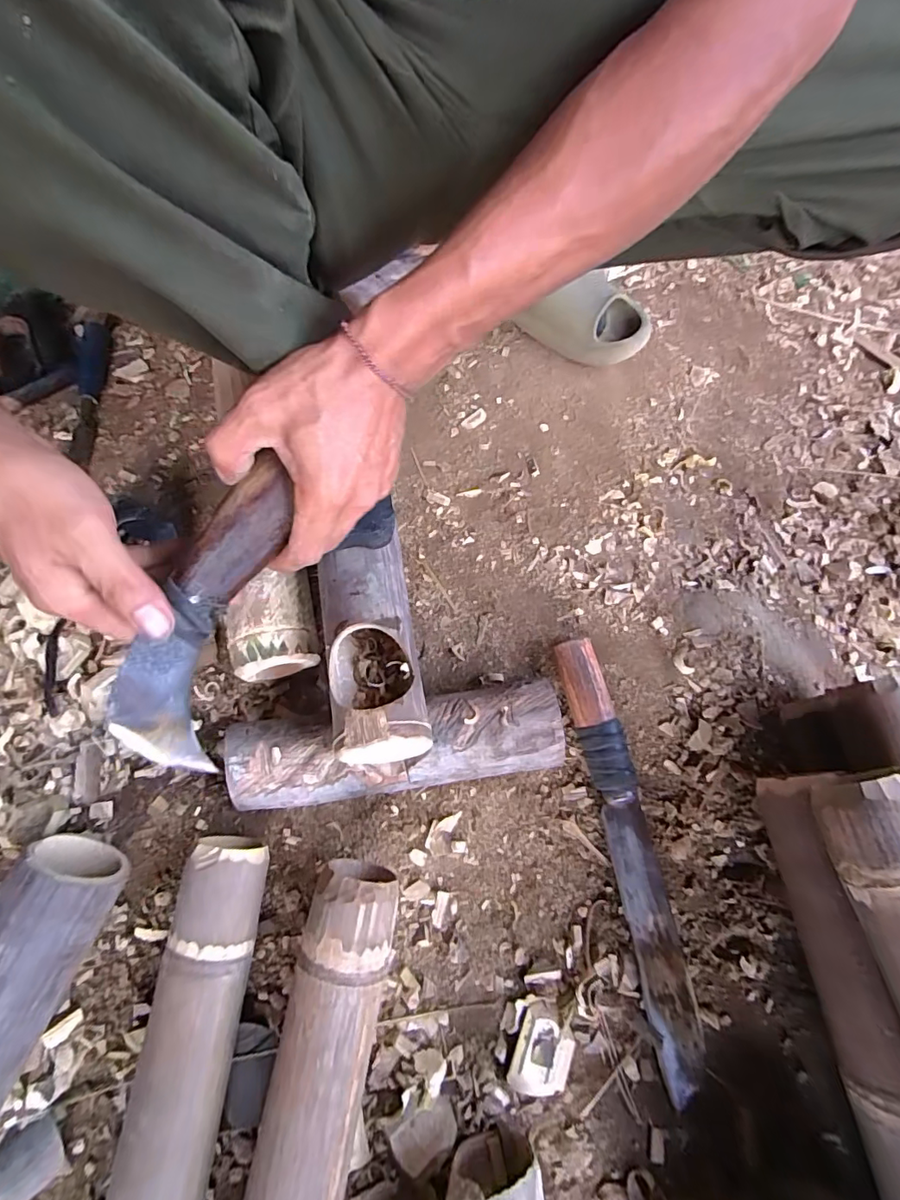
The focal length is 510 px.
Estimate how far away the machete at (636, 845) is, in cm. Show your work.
Edges: (577, 640), (693, 1097)
True size ≈ 38.6 cm
Size in the image = √((693 - 577)² + (1097 - 640)²) = 471 px
Depth = focal length × true size / size in the image = 510 × 38.6 / 471 = 41.8 cm
